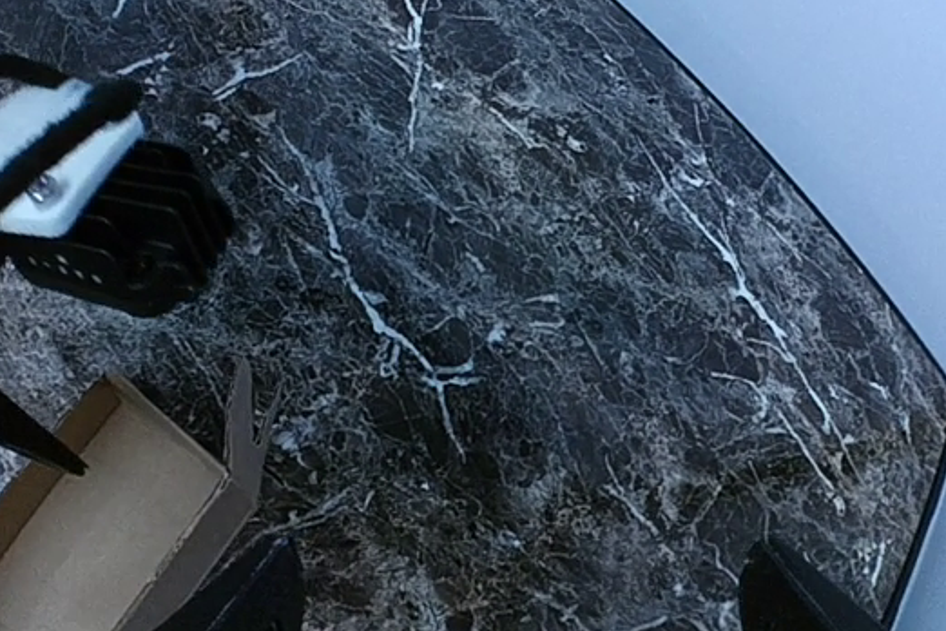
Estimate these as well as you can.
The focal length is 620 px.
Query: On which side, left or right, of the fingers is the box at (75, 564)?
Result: left
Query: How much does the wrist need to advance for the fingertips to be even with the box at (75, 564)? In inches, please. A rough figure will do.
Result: 3 in
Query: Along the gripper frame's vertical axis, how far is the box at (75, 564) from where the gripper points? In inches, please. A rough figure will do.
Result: down 6 in
